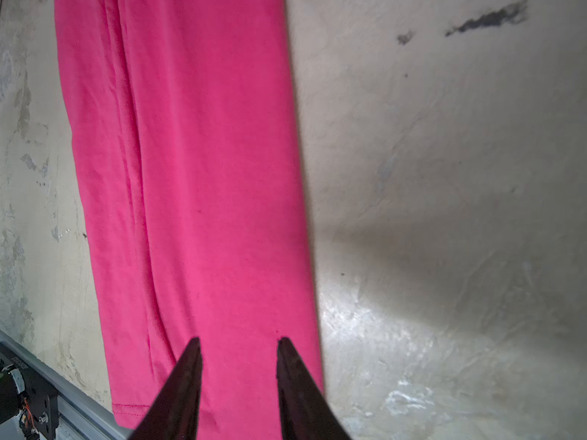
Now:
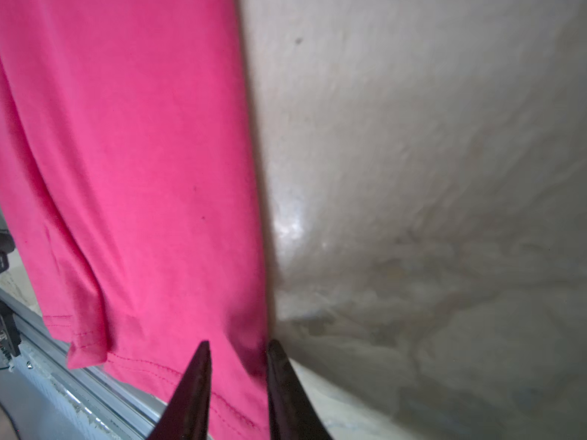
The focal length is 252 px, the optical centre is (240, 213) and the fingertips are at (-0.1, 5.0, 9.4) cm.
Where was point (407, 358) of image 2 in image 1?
out of view
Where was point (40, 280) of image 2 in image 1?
[117, 372]
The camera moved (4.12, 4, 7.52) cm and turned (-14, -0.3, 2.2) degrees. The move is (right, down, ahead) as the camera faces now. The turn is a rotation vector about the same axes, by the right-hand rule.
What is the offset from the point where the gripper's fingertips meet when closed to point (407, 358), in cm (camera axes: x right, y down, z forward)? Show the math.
Match in image 1: out of view, so can't triangulate
Depth by eye ≈ 7.4 cm
Right of the camera ≈ 5.0 cm
Down from the camera ≈ 4.0 cm
From the fingertips = (right, down, depth) − fingertips = (5.0, 4.0, 7.4) − (-0.1, 5.0, 9.4) = (5.1, -1.0, -2.0) cm
Is that point where the fingertips would close? no
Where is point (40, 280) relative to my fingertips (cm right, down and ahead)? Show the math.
Match in image 1: (117, 372)
Lens distortion: small
Without the rotation = (117, 372) rotated by (14, 0.3, -2.2) degrees = (137, 300)
Disparity in x = 137 − 40 = 97 px
Pixels from centre = 137 − 240 = -103 px
Depth = (focal length × move right − pixels from centre × move ahead) ÷ disparity = (252 × 4.12 − (-103) × 7.52) ÷ 97 = (1038.24 − (-774.56)) ÷ 97 = 1812.8 ÷ 97 = 18.7 cm
Right of the camera ≈ -14.9 cm
Down from the camera ≈ 4.7 cm
From the fingertips = (right, down, depth) − fingertips = (-14.9, 4.7, 18.7) − (-0.1, 5.0, 9.4) = (-14.8, -0.3, 9.3) cm
Is that point where the fingertips would close? no
